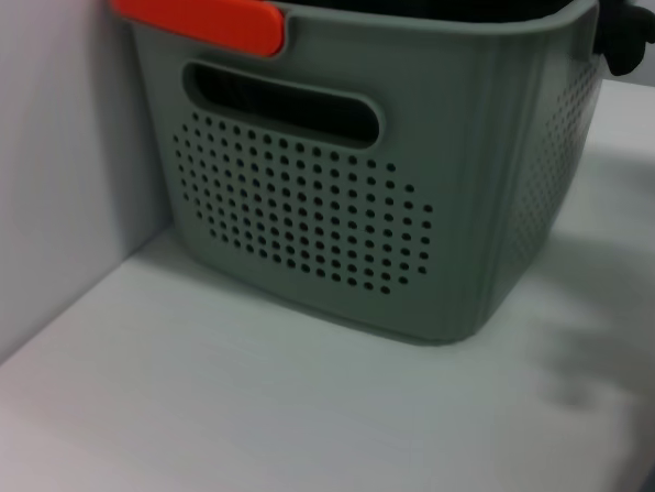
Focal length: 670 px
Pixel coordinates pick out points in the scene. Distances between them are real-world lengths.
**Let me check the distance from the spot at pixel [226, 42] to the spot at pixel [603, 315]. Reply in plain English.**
My estimate is 0.27m.

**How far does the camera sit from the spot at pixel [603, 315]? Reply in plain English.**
The depth is 0.41m.

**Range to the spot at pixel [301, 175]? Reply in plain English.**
Estimated at 0.35m.

